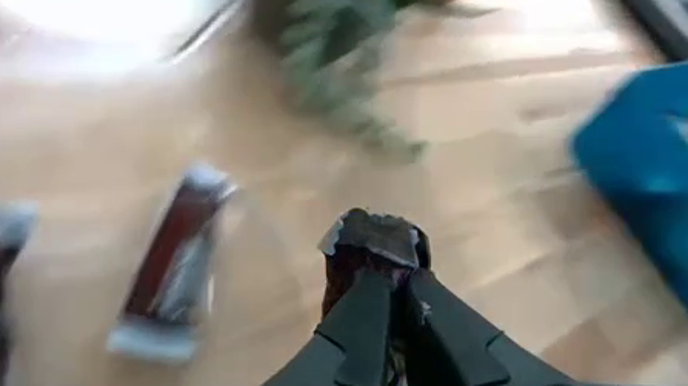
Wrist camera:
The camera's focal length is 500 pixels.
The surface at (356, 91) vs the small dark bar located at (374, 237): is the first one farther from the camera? yes
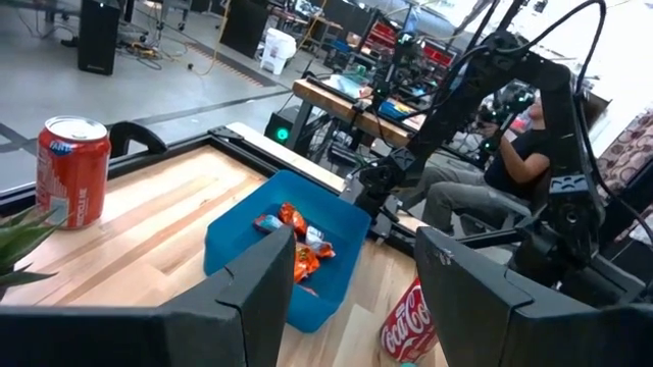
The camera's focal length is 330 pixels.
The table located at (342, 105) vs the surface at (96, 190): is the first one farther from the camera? yes
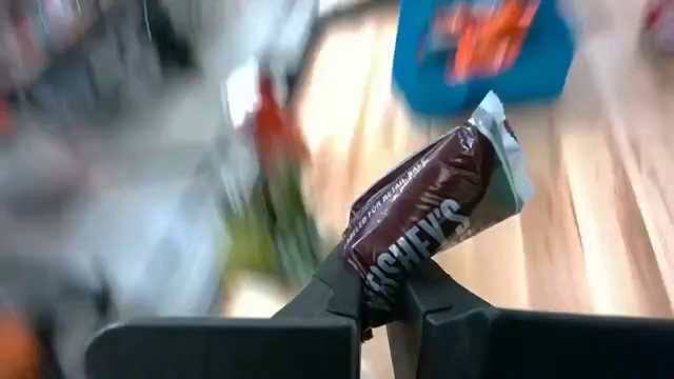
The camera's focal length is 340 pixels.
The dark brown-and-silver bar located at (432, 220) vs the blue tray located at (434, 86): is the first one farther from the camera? no
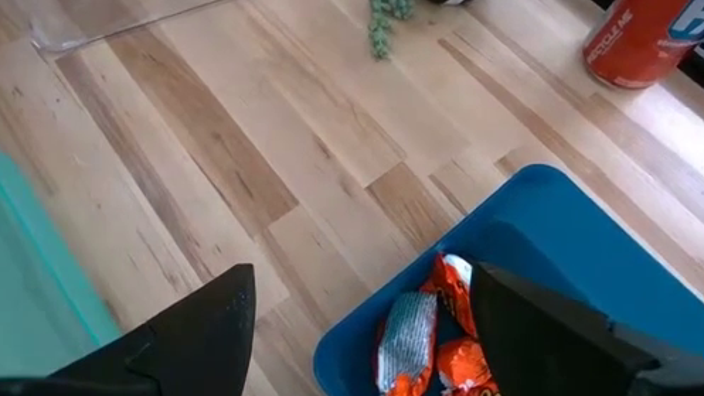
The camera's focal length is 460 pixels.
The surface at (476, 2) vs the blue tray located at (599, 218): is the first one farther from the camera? yes
